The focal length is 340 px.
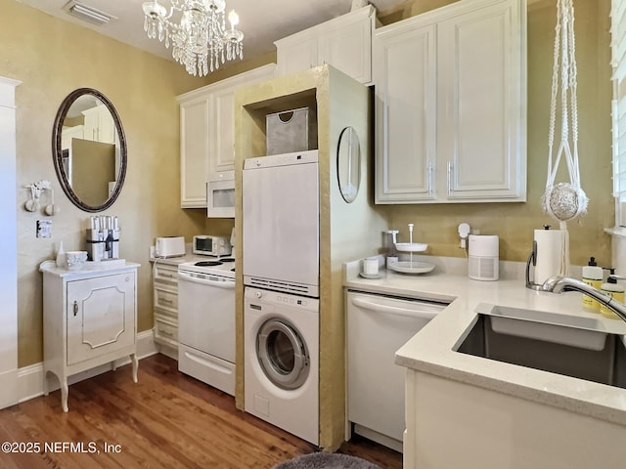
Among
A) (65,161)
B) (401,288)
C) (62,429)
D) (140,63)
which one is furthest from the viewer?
(140,63)

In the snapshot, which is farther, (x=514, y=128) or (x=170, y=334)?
(x=170, y=334)

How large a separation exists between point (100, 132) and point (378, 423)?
10.2 feet

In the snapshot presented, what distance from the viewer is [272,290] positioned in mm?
2164

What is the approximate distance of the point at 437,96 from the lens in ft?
6.72

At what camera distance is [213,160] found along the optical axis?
3219 millimetres

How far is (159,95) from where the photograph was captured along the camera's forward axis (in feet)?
11.1

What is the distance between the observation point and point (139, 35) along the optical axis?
2984mm

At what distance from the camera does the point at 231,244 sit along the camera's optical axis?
11.1ft

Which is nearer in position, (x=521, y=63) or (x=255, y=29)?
(x=521, y=63)

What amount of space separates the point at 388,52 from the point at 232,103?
58.9 inches

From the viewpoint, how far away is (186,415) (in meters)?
2.28

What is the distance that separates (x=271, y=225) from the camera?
7.02 feet

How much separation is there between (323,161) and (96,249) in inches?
82.3

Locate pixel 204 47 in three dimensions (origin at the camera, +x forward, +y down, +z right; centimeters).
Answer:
(194, -106, -61)

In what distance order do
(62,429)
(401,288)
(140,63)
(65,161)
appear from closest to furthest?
(401,288), (62,429), (65,161), (140,63)

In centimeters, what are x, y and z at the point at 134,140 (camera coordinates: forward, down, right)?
(319, -88, -166)

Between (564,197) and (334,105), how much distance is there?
1.22 meters

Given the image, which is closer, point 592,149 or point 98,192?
point 592,149

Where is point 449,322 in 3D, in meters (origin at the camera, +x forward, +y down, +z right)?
(1.21, 0.31, 0.48)

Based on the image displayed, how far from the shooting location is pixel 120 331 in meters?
2.72

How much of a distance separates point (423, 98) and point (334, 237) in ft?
3.38

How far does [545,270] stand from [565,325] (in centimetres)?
54
